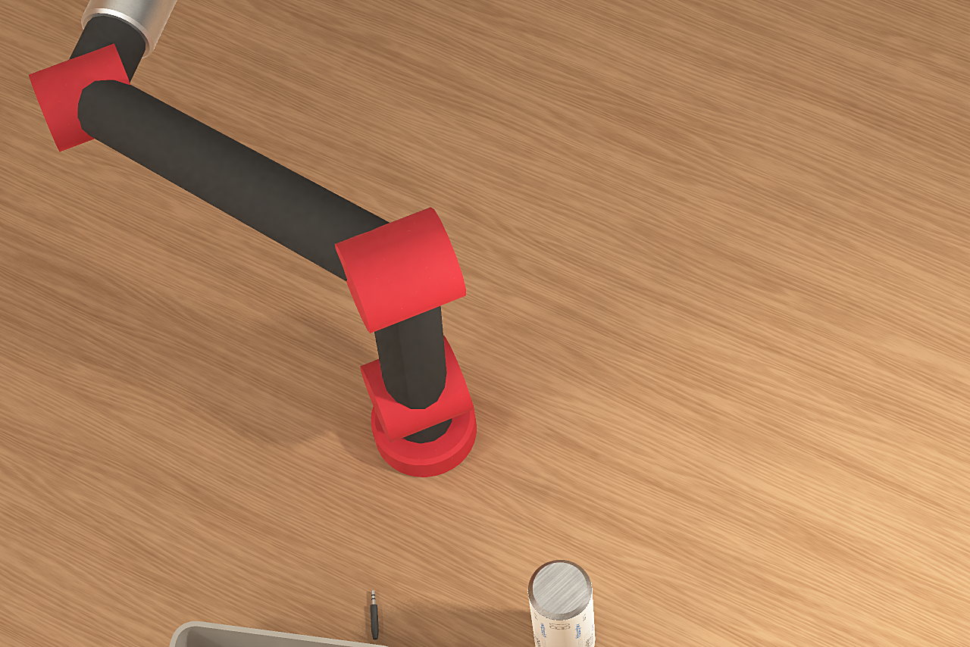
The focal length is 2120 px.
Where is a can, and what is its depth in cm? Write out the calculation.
Pixel: (561, 605)
Endpoints: (529, 606), (592, 602)
Span in pixels = √((592 − 529)² + (606 − 602)²) = 63 px
Real span ≈ 5.2 cm
Distance from the camera = focal length × real span / span in pixels = 2120 × 5.2 / 63 = 175.0 cm
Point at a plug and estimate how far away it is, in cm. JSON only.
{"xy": [374, 617], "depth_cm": 188.2}
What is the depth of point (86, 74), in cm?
183.1
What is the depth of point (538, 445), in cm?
195.6
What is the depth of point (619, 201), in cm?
207.2
